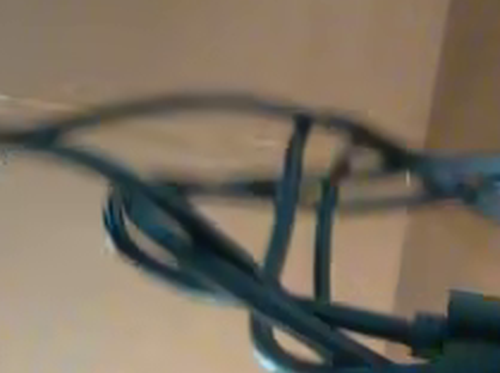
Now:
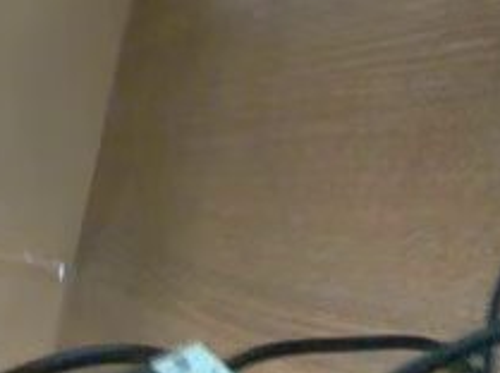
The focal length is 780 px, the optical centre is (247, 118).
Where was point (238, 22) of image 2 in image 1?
out of view
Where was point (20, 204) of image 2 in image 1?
[366, 108]
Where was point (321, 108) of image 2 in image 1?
out of view
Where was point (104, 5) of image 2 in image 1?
out of view
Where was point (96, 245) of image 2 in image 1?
[445, 147]
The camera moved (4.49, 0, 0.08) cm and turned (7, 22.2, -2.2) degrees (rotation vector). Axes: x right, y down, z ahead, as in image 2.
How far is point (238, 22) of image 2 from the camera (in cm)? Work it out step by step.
Match in image 1: out of view, so can't triangulate
Depth ≈ 69.7 cm
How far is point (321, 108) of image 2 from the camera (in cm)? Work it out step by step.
Match in image 1: out of view, so can't triangulate
Depth ≈ 53.7 cm
